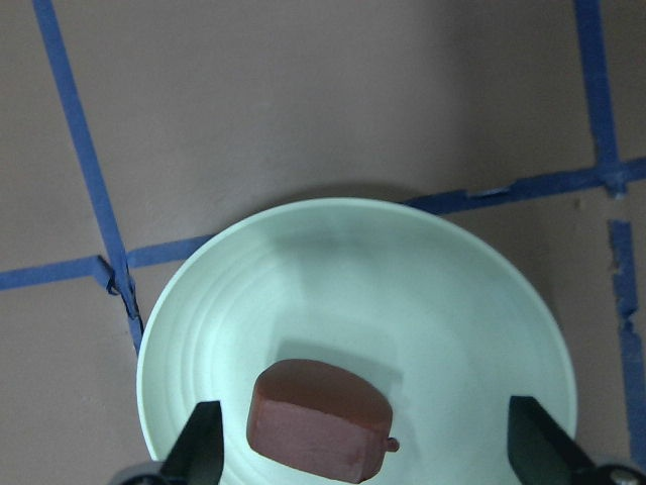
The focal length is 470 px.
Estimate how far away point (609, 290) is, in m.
0.215
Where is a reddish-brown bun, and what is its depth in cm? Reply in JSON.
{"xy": [320, 418], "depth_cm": 18.9}
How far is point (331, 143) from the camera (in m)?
0.216
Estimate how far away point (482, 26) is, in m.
0.200
